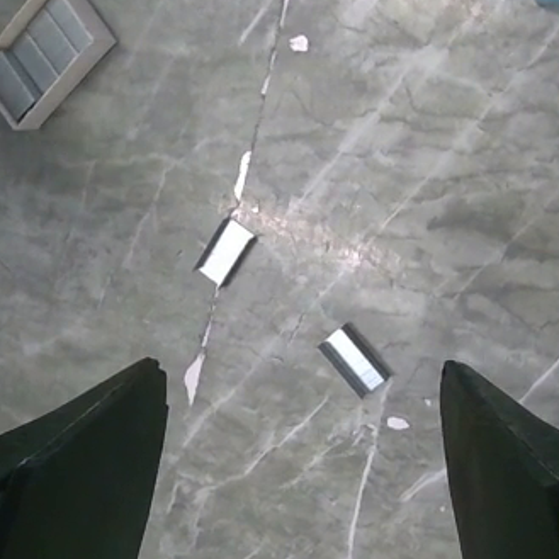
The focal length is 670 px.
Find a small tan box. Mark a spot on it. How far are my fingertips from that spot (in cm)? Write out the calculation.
Where the fingertips would meet: pixel (301, 373), depth ≈ 14.9 cm
Small tan box: pixel (58, 38), depth ≈ 25.8 cm
Ahead = object depth - fingertip depth = 25.8 - 14.9 = 10.9 cm
Right of the fingertips ≈ -9.8 cm
Down from the fingertips ≈ -11.6 cm
Total distance = √(ahead² + right² + down²) = √(10.9² + (-9.8)² + (-11.6)²) = 18.7 cm
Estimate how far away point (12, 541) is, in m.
0.078
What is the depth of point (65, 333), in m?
0.298
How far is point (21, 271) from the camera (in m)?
0.298
